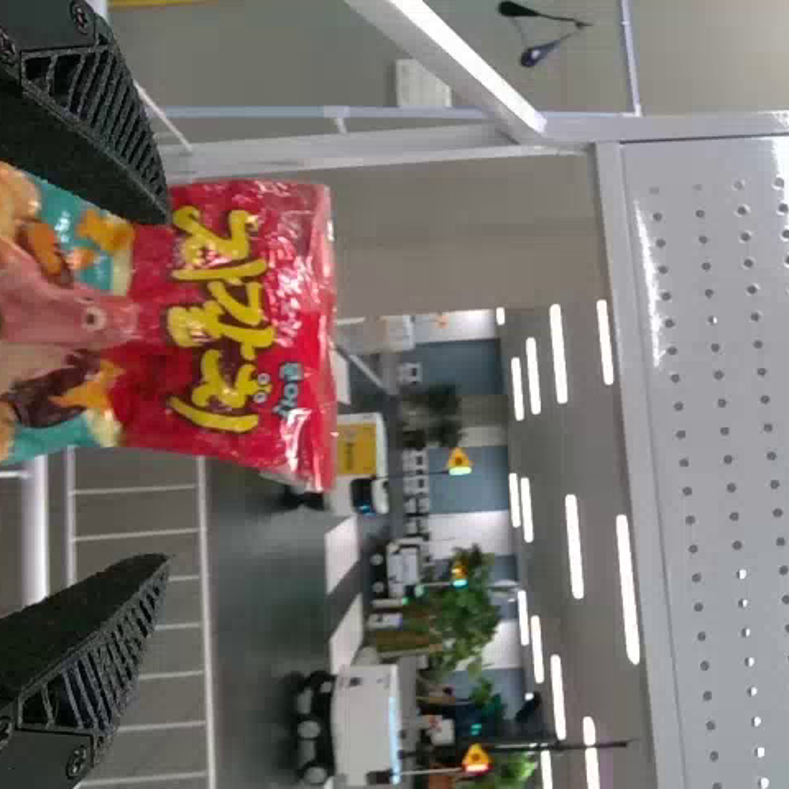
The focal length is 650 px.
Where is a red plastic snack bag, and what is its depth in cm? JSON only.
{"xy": [226, 377], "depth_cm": 30.6}
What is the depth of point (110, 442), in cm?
31.4
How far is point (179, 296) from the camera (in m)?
0.296
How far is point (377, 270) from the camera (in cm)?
164.9
